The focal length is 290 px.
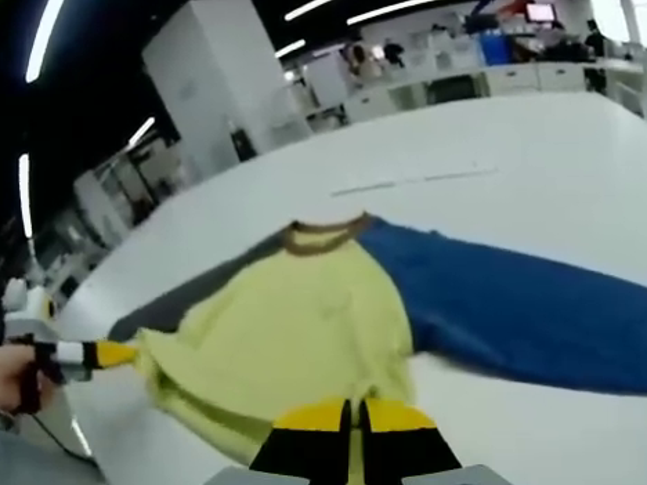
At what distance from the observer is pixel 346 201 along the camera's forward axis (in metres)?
0.484

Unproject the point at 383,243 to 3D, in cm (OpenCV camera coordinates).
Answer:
(6.8, 0.1, 33.1)

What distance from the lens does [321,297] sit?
11.84 inches

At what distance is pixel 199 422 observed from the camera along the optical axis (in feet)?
0.691

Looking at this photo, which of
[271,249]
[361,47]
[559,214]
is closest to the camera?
[559,214]

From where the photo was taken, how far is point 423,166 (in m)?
0.475

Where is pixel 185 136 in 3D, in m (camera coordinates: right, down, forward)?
(-1.647, -1.283, 3.066)

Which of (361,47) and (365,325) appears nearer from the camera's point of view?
(365,325)

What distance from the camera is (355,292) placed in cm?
28.3

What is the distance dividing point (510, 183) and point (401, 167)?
0.212 m

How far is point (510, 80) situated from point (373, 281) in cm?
218.0

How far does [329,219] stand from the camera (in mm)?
452

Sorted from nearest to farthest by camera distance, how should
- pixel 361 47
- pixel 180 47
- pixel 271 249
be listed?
pixel 271 249, pixel 180 47, pixel 361 47

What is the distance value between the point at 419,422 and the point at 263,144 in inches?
118.89

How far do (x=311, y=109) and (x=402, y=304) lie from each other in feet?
8.507

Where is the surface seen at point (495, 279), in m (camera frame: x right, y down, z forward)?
(0.147, 0.030, 0.220)

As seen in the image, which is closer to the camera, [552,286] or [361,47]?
[552,286]

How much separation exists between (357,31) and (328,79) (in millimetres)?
4459

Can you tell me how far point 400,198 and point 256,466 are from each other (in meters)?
0.399

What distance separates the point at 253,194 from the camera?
786 millimetres

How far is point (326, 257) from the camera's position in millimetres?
358

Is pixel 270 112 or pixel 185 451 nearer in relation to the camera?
pixel 185 451

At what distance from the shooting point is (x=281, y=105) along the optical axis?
8.482ft
